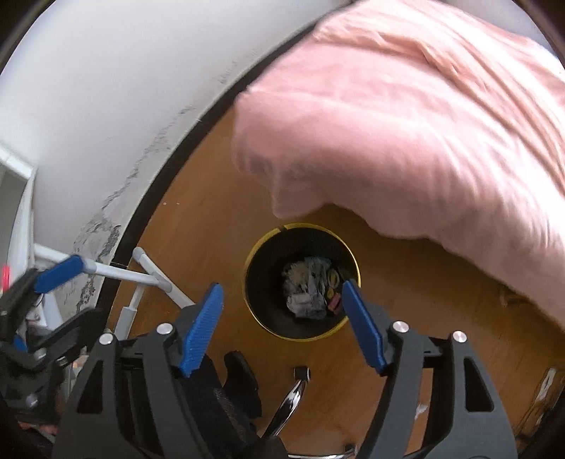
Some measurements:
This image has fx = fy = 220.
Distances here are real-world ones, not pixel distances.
The segment joining the spot at pixel (173,73) and the spot at pixel (156,340) has a length of ninety-eight centimetres.
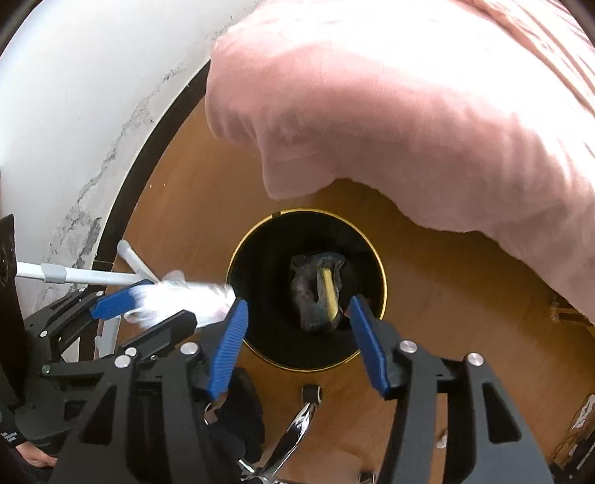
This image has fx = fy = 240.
The segment joining the spot at pixel (103,176) and the spot at pixel (480,169) has a length of ninety-seven centimetres.
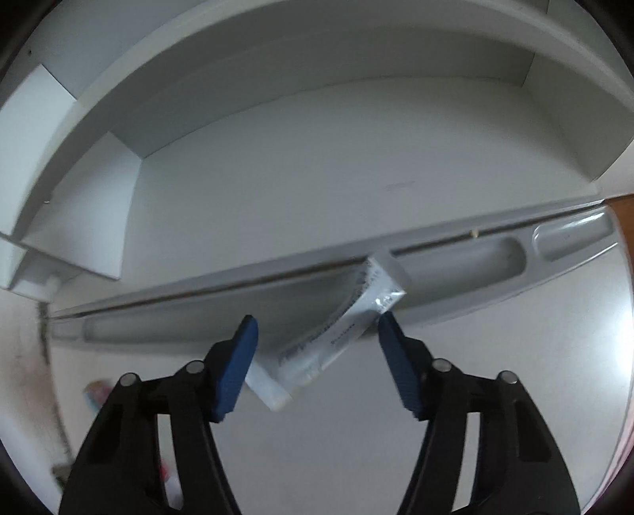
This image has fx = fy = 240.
The segment joining the spot at pixel (179,162) and the spot at pixel (401,127) has a length of twenty centimetres.
